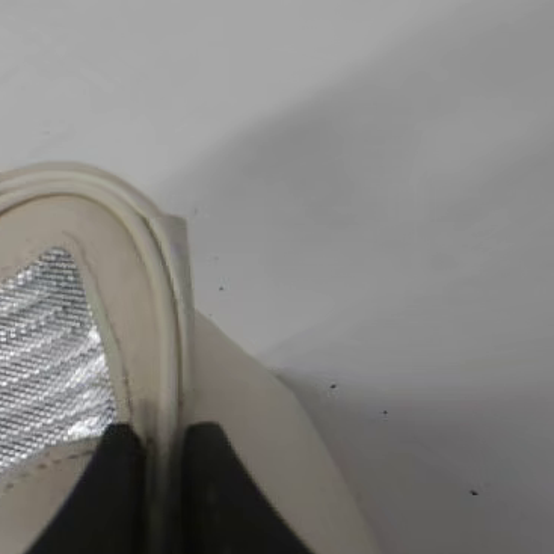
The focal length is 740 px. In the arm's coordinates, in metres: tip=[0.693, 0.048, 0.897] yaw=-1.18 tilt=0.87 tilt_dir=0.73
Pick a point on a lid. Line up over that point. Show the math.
Lid: pixel (157, 453)
Spot straight below the gripper: (288, 545)
Gap right in the image ≈ 0.003 m
Gap up in the image ≈ 0.004 m
Image right, in the arm's axes = (cos(yaw), sin(yaw)) = (cos(-1.18), sin(-1.18)) = (0.381, -0.925)
Image up, in the arm's axes = (-sin(yaw), cos(yaw)) = (0.925, 0.381)
Move = gap right * image right + gap up * image up = 0.003 * (0.381, -0.925) + 0.004 * (0.925, 0.381) = (0.005, -0.001) m
Target = tip + move = (0.693, 0.048) + (0.005, -0.001) = (0.698, 0.047) m
Length of the move = sqrt(0.005^2 + (-0.001)^2) = 0.005 m
Lined up before the move (within 0.02 m)? 0.005 < 0.02, so yes
